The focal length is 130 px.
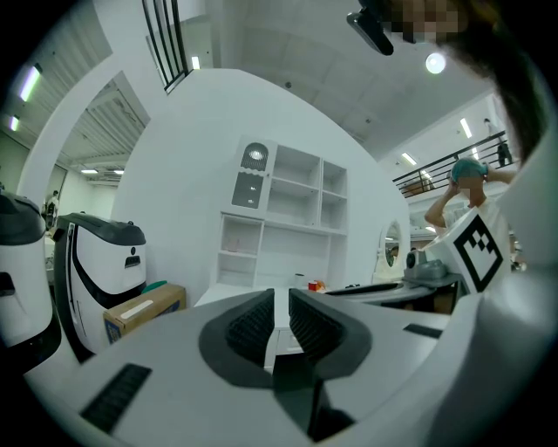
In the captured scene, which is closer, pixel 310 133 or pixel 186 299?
pixel 186 299

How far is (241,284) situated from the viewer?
3.072 ft

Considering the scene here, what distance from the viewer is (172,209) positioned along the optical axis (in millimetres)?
930

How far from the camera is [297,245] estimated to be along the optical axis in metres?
1.146

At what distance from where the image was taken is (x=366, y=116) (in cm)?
358.8

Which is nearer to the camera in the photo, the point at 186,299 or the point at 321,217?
the point at 186,299

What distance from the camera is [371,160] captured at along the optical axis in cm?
160.8

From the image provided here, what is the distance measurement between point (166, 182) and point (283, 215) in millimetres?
1107

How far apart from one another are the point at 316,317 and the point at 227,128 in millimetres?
1588

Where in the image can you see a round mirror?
(392, 244)

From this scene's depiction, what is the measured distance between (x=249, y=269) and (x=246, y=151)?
0.912 m

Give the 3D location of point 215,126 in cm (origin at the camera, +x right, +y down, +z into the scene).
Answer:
(-66.6, -102.2, 111.1)

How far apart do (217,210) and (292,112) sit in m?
1.509

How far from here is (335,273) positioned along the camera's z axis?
1082mm

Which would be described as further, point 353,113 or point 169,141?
point 353,113

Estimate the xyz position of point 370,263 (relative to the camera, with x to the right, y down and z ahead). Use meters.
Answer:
(1.063, 0.462, 1.338)

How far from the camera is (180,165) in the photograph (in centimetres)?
99.1

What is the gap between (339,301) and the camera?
0.251 feet
